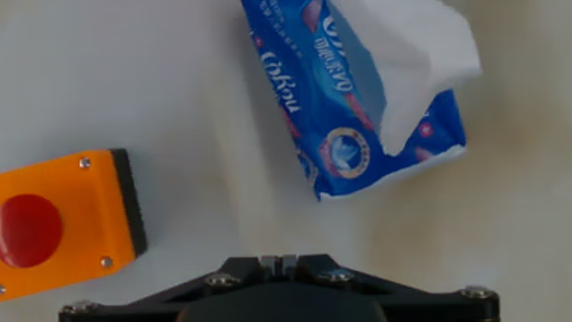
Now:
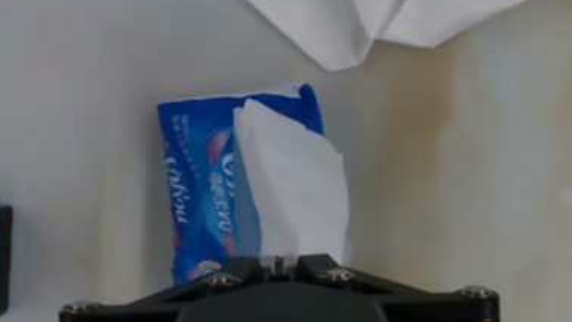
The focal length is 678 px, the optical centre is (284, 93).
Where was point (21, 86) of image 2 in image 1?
[100, 29]
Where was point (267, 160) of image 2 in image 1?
[370, 3]
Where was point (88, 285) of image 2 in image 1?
[218, 201]
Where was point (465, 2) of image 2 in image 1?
out of view
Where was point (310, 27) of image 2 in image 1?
out of view
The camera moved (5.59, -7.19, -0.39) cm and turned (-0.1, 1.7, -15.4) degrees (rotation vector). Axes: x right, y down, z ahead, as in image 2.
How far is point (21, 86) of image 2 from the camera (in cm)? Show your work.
Same point in image 1: (100, 29)
Lens distortion: small
With the camera's turn undone = (100, 29) rotated by (0.1, -1.7, 15.4) degrees = (102, -22)
Parallax in y = -22 - 86 = -108 px
Pixels from centre = -22 - 93 = -115 px
Depth = (focal length * move down - pixels from centre * move ahead) / parallax = (678 * (-7.19) - (-115) * (-0.39)) / (-108) = (-4874.82 - 44.85) / (-108) = -4919.67 / (-108) = 45.6 cm
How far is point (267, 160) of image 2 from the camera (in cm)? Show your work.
Same point in image 1: (370, 3)
Lens distortion: small
With the camera's turn undone = (370, 3) rotated by (0.1, -1.7, 15.4) degrees = (371, 25)
Parallax in y = 25 - 160 = -135 px
Pixels from centre = 25 - 93 = -68 px
Depth = (focal length * move down - pixels from centre * move ahead) / parallax = (678 * (-7.19) - (-68) * (-0.39)) / (-135) = (-4874.82 - 26.52) / (-135) = -4901.34 / (-135) = 36.3 cm
